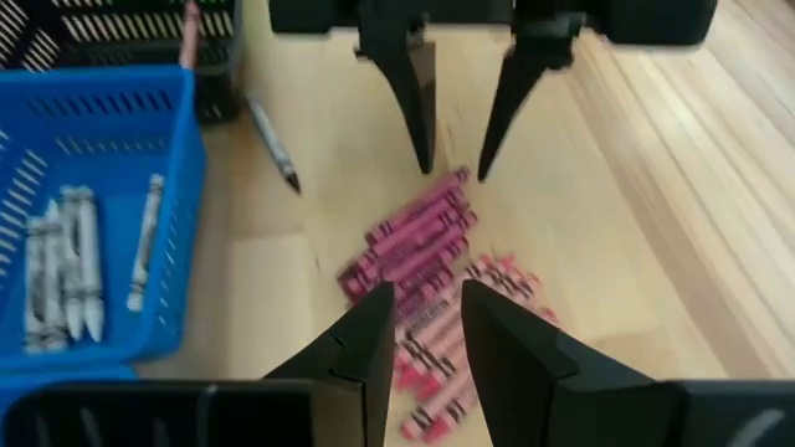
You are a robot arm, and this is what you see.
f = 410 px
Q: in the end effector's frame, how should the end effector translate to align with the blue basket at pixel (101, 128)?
18.1 centimetres to the left, 2.7 centimetres up.

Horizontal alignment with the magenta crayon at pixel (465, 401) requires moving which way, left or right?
Right.

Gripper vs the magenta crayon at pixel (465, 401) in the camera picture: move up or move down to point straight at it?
Down.

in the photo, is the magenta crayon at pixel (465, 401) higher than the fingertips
No.

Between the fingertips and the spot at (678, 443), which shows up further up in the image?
The fingertips.

